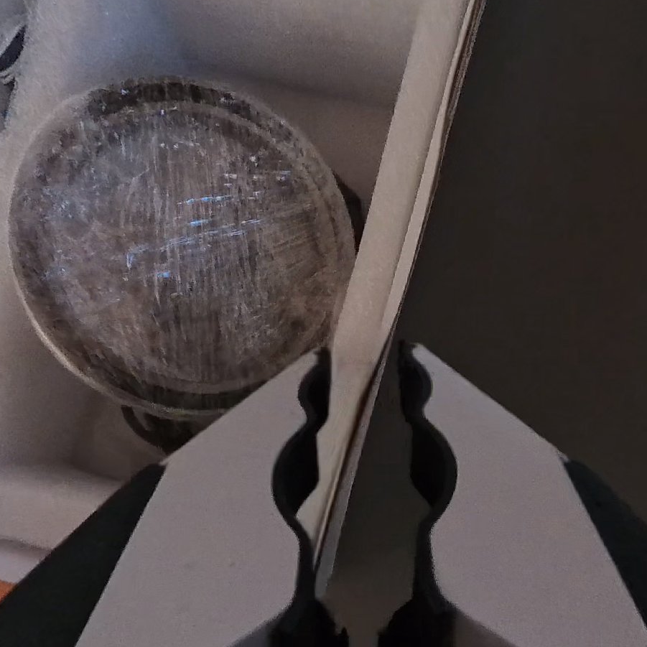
How much extra distance from the camera does pixel (21,403) have compared with pixel (385,154)? [millimeters]
=> It's 30 mm farther away.
How far does the camera sit from pixel (146,222)? [millimeters]
=> 174 mm from the camera.
How far apart are pixel (625,350) and pixel (146,222) in real space, point to point? [millimeters]
=> It comes to 173 mm.
What's the depth of pixel (201,627) in this frame? [millimeters]
=> I'd estimate 66 mm.
What's the depth to pixel (557,16)? [millimeters]
=> Roughly 236 mm from the viewpoint.
